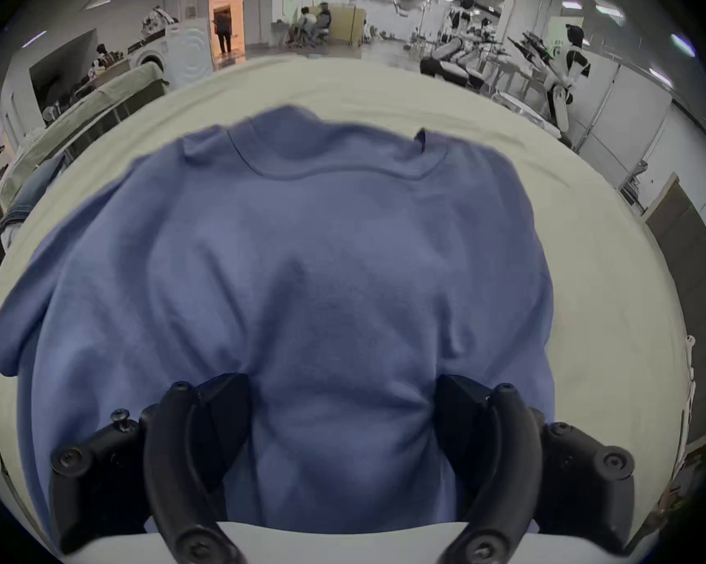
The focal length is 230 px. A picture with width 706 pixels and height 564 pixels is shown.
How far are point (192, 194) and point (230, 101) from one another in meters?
0.206

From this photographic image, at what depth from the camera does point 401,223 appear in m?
0.149

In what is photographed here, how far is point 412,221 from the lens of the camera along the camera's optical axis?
15.2 centimetres

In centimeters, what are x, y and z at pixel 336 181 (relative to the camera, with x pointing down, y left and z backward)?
(-7.2, 1.1, -15.6)

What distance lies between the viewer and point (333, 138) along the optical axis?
0.175 meters

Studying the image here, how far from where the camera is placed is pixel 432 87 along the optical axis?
0.382 m

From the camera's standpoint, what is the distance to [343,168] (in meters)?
0.163

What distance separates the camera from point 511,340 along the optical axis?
13.8 centimetres

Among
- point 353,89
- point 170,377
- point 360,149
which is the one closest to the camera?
point 170,377

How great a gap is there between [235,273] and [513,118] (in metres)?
0.695

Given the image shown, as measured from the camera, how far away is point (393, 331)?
0.408 feet

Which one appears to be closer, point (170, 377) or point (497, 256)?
point (170, 377)

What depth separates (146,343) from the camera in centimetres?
10.6

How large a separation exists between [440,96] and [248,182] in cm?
42.4

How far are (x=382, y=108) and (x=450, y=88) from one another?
0.394 meters

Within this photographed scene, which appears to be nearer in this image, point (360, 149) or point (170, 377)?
point (170, 377)

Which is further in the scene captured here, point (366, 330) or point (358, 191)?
point (358, 191)

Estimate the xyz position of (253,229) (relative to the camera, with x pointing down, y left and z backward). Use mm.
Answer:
(-33, 62, -134)

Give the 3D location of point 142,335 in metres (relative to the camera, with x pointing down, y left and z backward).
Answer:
(0.037, 0.137, -0.107)

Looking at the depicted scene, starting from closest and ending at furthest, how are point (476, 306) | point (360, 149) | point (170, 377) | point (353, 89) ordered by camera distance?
point (170, 377) < point (476, 306) < point (360, 149) < point (353, 89)

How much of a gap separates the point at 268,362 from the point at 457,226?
0.157 meters

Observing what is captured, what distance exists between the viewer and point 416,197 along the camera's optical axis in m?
0.163
